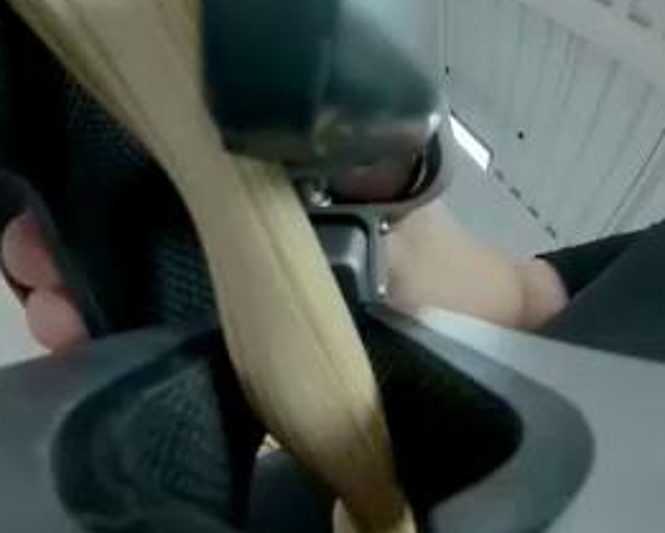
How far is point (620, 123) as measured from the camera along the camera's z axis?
194.2cm

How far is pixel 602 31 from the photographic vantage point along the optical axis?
1.53m

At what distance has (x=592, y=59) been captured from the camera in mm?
1810

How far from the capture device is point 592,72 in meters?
1.87

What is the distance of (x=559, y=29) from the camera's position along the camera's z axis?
1854 millimetres

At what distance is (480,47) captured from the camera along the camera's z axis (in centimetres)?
259.2

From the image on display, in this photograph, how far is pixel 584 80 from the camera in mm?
1958

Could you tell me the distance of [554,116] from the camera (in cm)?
239.8
